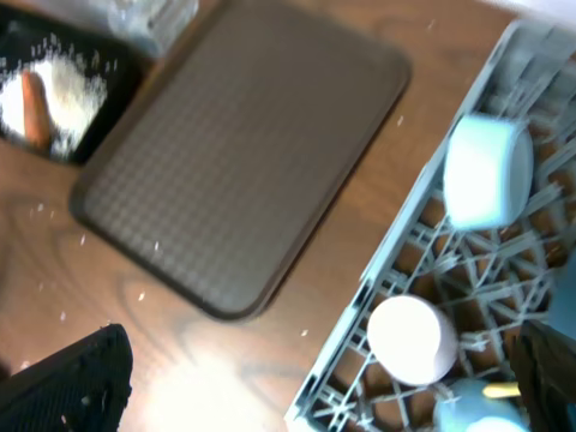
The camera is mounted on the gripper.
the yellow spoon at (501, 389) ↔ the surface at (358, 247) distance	199 millimeters
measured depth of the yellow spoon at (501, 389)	337 millimeters
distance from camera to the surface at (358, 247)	452 millimeters
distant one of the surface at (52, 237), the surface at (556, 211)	the surface at (52, 237)
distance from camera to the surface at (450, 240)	421 millimeters
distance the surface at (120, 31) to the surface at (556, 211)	589 millimeters
